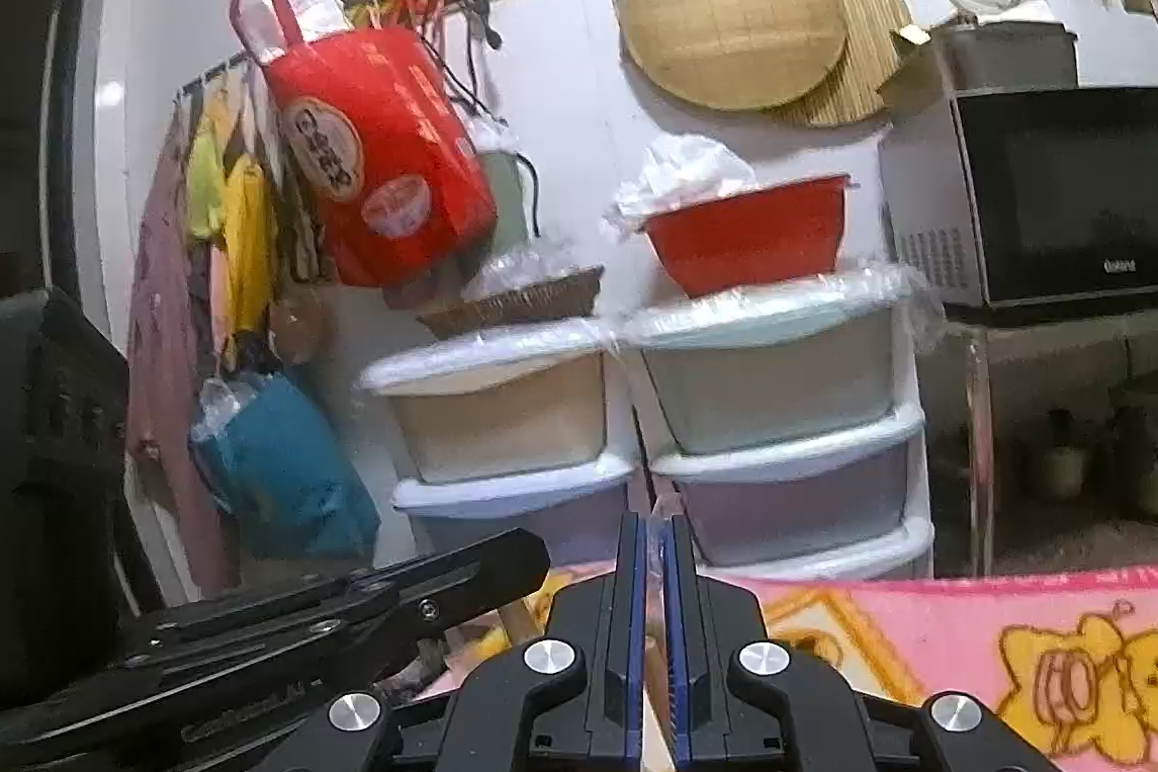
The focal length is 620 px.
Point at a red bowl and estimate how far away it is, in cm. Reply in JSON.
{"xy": [768, 235], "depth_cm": 70.7}
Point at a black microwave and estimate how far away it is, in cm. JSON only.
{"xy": [1071, 198], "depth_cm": 59.0}
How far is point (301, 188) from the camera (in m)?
1.01
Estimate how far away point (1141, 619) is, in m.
0.38
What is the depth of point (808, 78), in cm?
90.9
